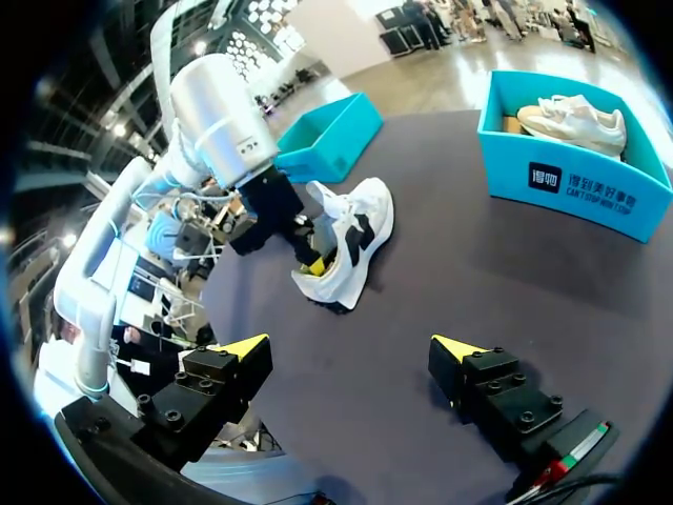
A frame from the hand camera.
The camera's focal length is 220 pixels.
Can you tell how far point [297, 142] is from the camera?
approx. 83.5 centimeters
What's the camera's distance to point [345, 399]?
approx. 32.6 centimeters
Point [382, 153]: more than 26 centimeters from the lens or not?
yes
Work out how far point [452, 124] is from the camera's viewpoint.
approx. 47.7 centimeters
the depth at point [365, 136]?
approx. 62.3 centimeters
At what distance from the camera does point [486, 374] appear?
approx. 6.1 centimeters
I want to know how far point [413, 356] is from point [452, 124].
approx. 57.1 centimeters
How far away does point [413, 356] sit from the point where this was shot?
approx. 30.4 centimeters
